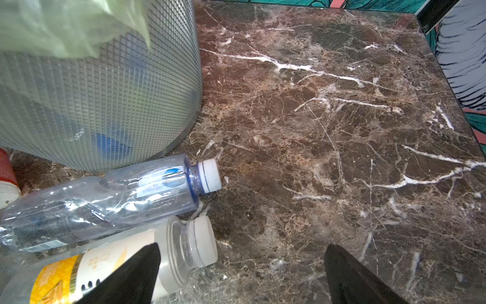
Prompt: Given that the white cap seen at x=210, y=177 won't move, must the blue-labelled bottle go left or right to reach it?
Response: Right

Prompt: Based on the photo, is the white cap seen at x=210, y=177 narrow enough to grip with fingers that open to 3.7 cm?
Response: Yes

